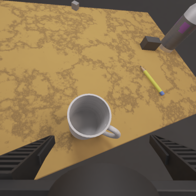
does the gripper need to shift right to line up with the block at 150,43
yes
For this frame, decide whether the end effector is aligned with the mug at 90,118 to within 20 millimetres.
no
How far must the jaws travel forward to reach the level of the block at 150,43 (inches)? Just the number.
13.3
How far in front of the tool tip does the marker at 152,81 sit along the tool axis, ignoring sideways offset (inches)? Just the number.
10.0
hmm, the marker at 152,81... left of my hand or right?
right
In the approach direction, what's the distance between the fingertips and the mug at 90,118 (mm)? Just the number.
135
